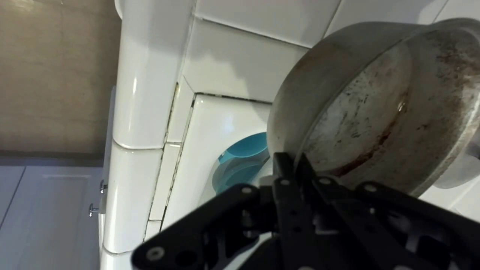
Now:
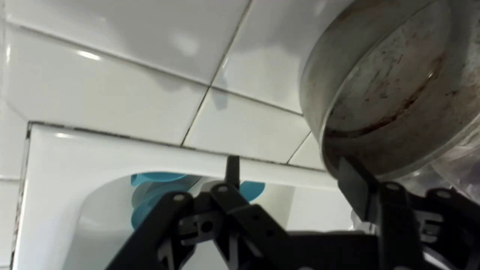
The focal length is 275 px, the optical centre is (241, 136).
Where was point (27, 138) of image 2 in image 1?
[192, 107]
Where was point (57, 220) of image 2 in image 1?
[199, 177]
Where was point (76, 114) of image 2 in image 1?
[224, 84]
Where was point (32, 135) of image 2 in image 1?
[195, 104]
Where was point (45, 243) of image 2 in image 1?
[188, 198]
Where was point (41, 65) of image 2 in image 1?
[209, 47]
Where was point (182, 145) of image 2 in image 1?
hidden
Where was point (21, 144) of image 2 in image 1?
[187, 111]
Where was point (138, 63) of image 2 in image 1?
[270, 37]
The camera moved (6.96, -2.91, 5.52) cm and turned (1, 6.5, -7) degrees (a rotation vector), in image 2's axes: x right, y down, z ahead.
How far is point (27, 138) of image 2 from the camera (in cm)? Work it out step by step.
Match in image 1: (192, 107)
Lens distortion: small
With the camera's turn undone = (192, 107) rotated by (-1, -6.5, 7) degrees = (163, 103)
Shift in x = 163 - 27 = 136 px
Pixels from centre = 163 - 241 = -78 px
Depth = (focal length * move right - pixels from centre * move ahead) / shift = (275 * 6.96 - (-78) * 5.52) / 136 = (1914 - (-430.56)) / 136 = 2344.56 / 136 = 17.2 cm
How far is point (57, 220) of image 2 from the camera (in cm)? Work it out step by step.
Match in image 1: (199, 177)
Lens distortion: small
With the camera's turn undone = (199, 177) rotated by (-1, -6.5, 7) degrees = (161, 175)
Shift in x = 161 - 57 = 104 px
Pixels from centre = 161 - 241 = -80 px
Depth = (focal length * move right - pixels from centre * move ahead) / shift = (275 * 6.96 - (-80) * 5.52) / 104 = (1914 - (-441.6)) / 104 = 2355.6 / 104 = 22.6 cm
